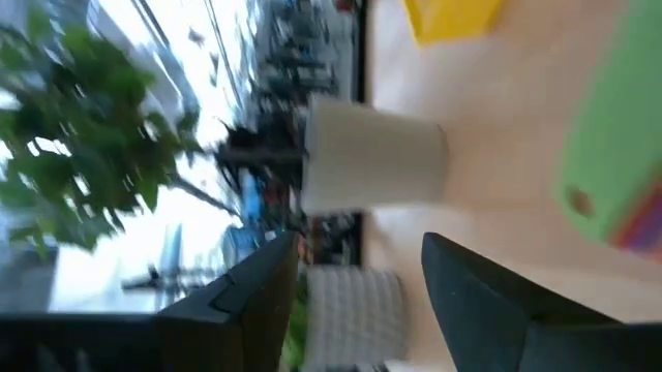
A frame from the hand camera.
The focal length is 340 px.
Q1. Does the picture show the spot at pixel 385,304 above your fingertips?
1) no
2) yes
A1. 1

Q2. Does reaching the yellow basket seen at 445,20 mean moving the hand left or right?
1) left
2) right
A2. 2

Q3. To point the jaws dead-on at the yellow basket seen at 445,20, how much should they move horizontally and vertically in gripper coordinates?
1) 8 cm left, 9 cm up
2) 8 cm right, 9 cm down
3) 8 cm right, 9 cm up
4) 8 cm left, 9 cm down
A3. 3

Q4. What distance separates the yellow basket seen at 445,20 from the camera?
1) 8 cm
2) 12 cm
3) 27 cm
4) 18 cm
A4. 3

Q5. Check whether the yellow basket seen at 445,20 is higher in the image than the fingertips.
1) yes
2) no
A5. 1

